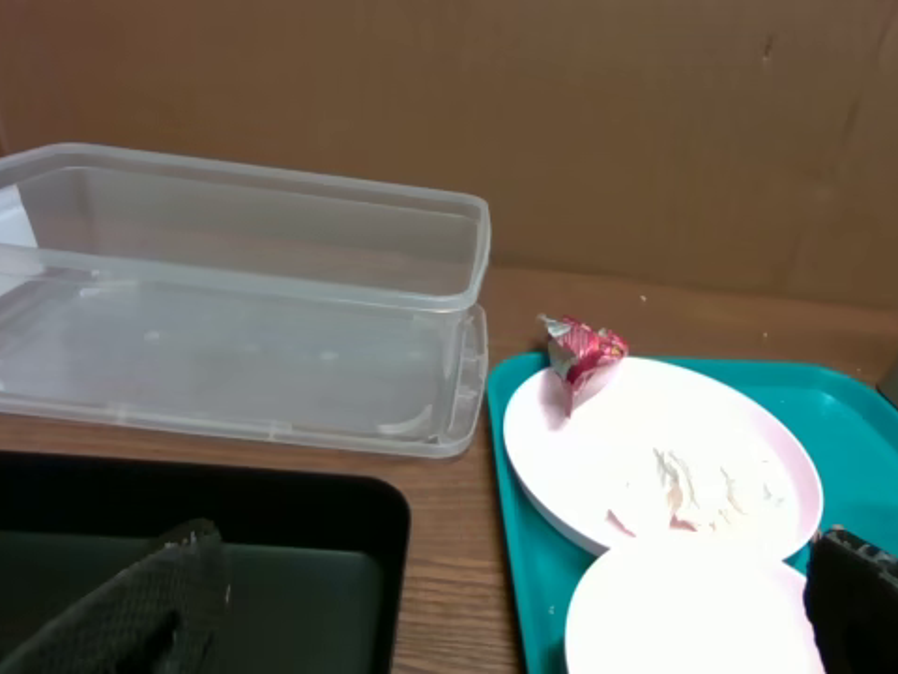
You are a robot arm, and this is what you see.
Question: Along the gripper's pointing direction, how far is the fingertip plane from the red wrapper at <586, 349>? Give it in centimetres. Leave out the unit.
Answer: 29.6

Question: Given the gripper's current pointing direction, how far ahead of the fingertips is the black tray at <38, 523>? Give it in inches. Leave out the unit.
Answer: 5.3

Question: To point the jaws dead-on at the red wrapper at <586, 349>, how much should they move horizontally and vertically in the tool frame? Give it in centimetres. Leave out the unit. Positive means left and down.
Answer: [-4.5, 11.5]

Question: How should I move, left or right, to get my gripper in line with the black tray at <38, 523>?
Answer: left

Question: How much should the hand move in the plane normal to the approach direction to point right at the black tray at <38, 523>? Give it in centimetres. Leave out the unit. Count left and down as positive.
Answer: [21.5, 12.0]

